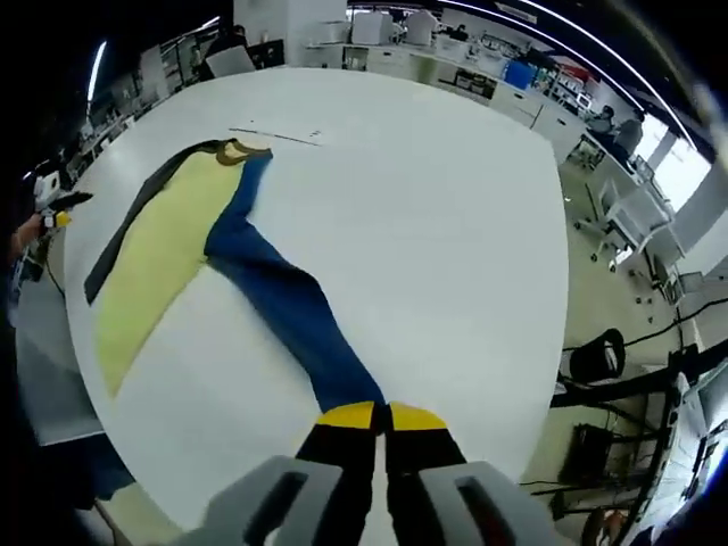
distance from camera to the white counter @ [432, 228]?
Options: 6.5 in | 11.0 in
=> 11.0 in
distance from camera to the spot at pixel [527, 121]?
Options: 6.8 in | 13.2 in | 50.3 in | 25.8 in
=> 50.3 in
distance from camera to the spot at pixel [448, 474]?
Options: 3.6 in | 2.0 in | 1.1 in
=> 2.0 in
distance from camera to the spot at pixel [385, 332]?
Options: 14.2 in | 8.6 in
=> 8.6 in
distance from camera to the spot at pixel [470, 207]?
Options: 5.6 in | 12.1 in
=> 12.1 in
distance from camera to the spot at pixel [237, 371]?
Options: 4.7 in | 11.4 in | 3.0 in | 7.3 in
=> 7.3 in
